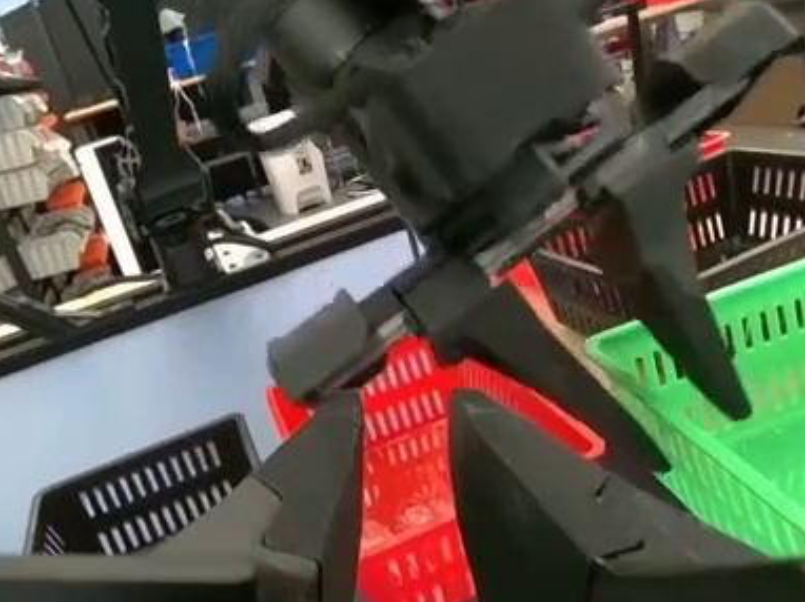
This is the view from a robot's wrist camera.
the black basket at pixel column 106, row 514 vertical alignment error from the gripper's centerline, hand camera (mm; use signs: + is up): -165
required lateral move for the black basket at pixel column 106, row 514: left
end-effector offset to the red basket at pixel column 414, row 579 (mm; positive means right and up and forward): 17, -125, 98
tool tip to the black basket at pixel column 106, row 514 along axis (mm): 184
